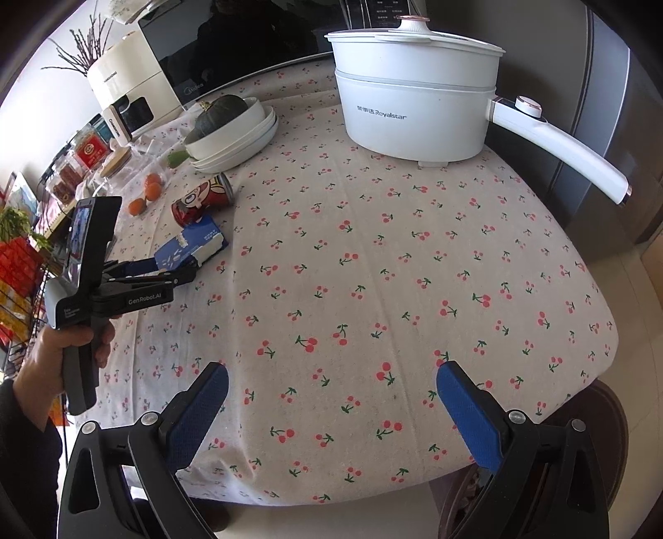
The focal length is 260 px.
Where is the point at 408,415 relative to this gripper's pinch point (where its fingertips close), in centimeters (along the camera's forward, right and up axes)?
(3.1, 5.2, -5.1)

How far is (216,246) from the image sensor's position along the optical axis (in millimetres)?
277

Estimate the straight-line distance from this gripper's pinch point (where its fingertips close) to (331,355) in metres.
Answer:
0.064

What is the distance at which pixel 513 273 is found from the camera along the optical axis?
199 mm

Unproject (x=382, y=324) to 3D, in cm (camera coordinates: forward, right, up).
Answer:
(19.8, 3.9, -2.5)

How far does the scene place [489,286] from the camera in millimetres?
198

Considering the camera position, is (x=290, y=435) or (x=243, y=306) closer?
(x=290, y=435)

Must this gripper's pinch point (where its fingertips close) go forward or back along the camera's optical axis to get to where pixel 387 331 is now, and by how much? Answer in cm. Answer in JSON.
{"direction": "forward", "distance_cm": 6.6}

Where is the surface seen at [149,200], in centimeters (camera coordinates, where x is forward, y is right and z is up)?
(38.4, -36.2, 18.0)

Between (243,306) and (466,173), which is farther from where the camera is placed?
(466,173)

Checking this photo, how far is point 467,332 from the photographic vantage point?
18.2cm

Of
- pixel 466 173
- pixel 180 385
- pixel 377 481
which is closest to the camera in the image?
pixel 377 481

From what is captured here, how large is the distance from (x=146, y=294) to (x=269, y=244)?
0.451ft

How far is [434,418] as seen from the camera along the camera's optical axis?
0.155 metres

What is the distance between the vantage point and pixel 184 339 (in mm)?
238

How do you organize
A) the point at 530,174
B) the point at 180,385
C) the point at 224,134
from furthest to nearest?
1. the point at 530,174
2. the point at 224,134
3. the point at 180,385

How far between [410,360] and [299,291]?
111mm

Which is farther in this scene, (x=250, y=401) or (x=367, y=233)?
(x=367, y=233)

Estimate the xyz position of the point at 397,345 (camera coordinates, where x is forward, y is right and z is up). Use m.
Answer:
(0.188, 0.049, -0.041)

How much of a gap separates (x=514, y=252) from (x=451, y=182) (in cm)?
11.8

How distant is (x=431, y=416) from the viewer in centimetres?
15.6

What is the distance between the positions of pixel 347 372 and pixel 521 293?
0.565 ft

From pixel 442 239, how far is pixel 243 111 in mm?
366

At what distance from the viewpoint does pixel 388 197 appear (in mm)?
269

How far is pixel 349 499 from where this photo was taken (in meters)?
0.139

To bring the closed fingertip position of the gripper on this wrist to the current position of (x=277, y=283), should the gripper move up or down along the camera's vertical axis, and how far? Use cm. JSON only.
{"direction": "up", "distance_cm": 4.4}

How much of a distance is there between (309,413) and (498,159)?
40.9cm
